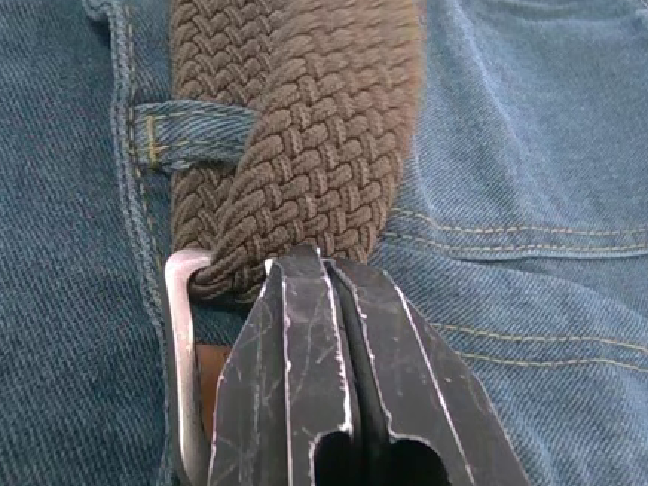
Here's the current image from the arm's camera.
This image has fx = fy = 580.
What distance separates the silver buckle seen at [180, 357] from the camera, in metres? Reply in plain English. The camera is 0.093 metres from the silver buckle seen at [180, 357].
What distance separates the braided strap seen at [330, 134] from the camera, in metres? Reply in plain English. The camera is 0.101 metres from the braided strap seen at [330, 134].
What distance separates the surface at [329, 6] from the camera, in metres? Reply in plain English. The camera is 0.108 metres from the surface at [329, 6].
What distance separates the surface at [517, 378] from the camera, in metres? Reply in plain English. The camera is 0.133 metres from the surface at [517, 378].
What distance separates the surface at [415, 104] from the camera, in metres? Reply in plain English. The camera is 0.110 metres from the surface at [415, 104].
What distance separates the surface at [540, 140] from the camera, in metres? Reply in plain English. The camera is 0.208 metres from the surface at [540, 140].
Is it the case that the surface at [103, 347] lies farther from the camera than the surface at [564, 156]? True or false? false
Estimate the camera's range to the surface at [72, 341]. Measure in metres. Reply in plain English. Looks like 0.090 metres.
